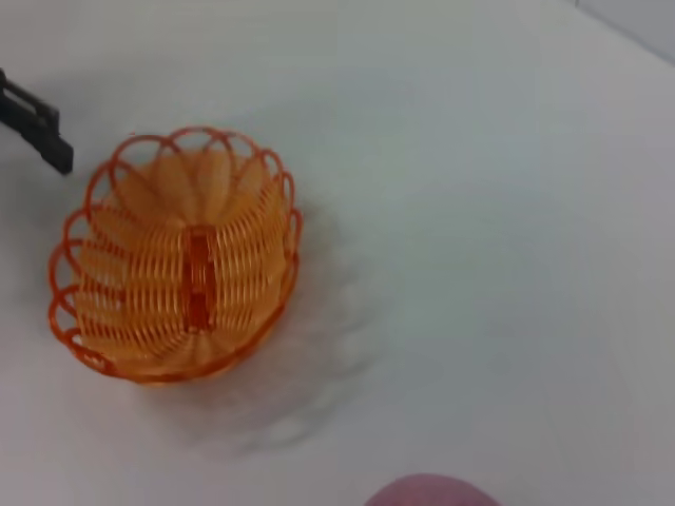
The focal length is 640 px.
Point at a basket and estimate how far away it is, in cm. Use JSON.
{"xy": [184, 260], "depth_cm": 36.6}
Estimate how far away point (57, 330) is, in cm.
29.3
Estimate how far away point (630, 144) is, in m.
0.404
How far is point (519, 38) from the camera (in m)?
0.496
